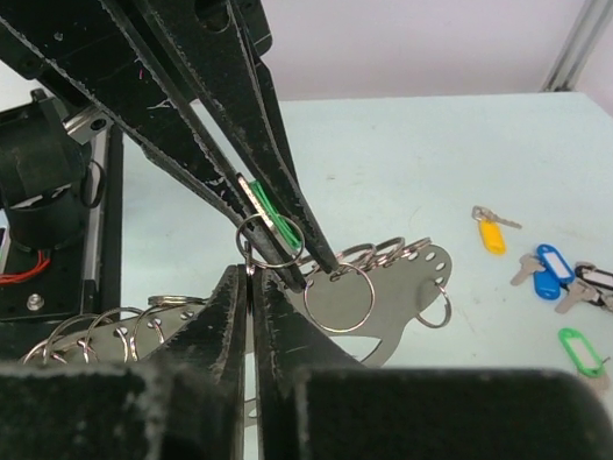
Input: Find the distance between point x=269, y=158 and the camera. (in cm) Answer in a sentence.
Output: Point x=269, y=158 sits 12.8 cm from the camera.
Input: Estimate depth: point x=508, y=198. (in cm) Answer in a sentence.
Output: Point x=508, y=198 appears at a camera distance of 61.1 cm.
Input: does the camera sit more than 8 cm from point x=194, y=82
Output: Yes
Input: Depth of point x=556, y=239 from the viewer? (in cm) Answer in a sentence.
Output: The distance between the lens and point x=556, y=239 is 57.1 cm.
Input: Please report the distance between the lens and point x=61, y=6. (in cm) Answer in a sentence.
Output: Point x=61, y=6 has a depth from the camera of 9.7 cm.
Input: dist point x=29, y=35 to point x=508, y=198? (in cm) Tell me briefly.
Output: Straight-line distance, point x=29, y=35 to point x=508, y=198: 59.0 cm.
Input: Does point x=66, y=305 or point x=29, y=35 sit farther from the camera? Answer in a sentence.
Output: Of point x=66, y=305 and point x=29, y=35, the more remote from the camera is point x=66, y=305.
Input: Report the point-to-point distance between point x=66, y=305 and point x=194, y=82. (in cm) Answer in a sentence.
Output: Between point x=66, y=305 and point x=194, y=82, the distance is 35.8 cm.
